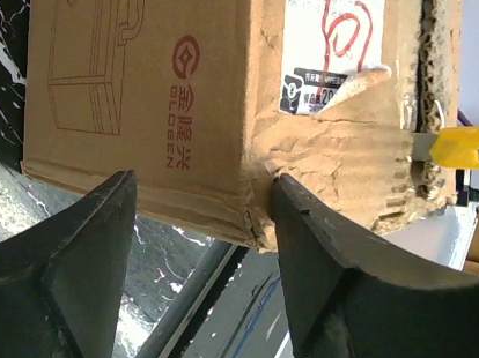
Question: Do the gripper's fingertips sit more than 4 cm away from the box near (x=181, y=27), measured in a straight line?
A) Yes
B) No
Answer: A

Question: The label near (x=333, y=30) stays where it is. Does the box near (x=181, y=27) need to be moved left or right to reach it?
A) left
B) right
Answer: B

